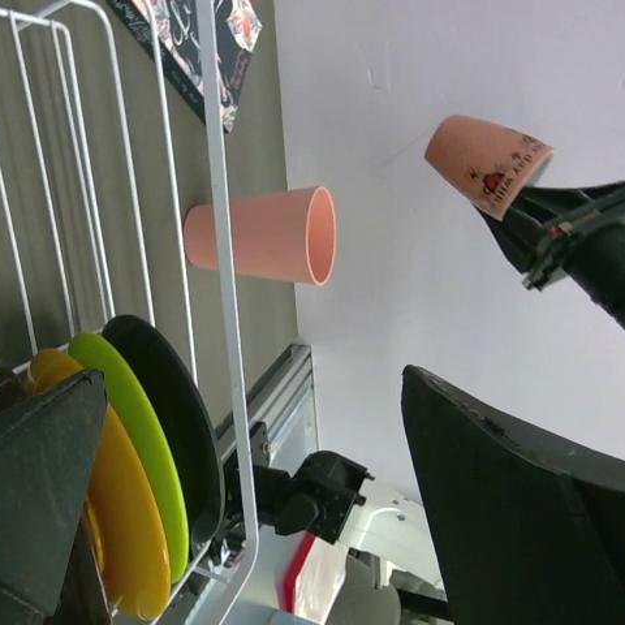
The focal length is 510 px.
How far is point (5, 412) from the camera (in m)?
0.107
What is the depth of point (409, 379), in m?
0.139
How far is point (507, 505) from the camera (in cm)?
8.5
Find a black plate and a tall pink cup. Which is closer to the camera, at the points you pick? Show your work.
Black plate: pixel (158, 367), depth ≈ 27.4 cm
Tall pink cup: pixel (283, 231), depth ≈ 42.7 cm
Compare the depths: 27.4 < 42.7
Closer to the camera: black plate
